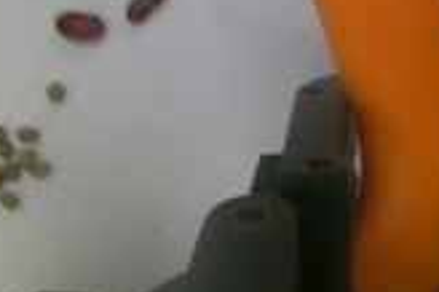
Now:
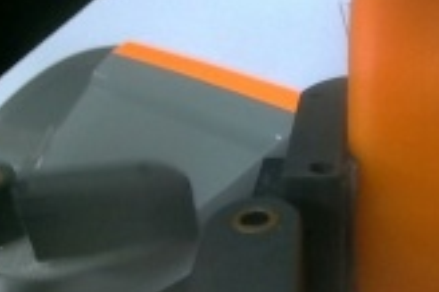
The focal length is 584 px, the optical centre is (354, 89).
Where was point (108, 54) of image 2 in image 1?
out of view
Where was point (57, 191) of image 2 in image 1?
moved
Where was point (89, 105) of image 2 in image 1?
out of view
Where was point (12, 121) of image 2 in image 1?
out of view
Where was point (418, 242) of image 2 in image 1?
moved
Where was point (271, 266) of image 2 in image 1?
on the gripper
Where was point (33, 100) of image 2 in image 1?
out of view
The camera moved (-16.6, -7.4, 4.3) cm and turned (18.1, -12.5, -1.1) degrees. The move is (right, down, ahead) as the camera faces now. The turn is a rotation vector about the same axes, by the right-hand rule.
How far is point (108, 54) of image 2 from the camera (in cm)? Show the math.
In image 1: out of view, so can't triangulate
Depth by eye: about 37.3 cm
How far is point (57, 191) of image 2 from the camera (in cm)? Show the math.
In image 1: it moved, so can't triangulate
Depth by eye: about 13.8 cm
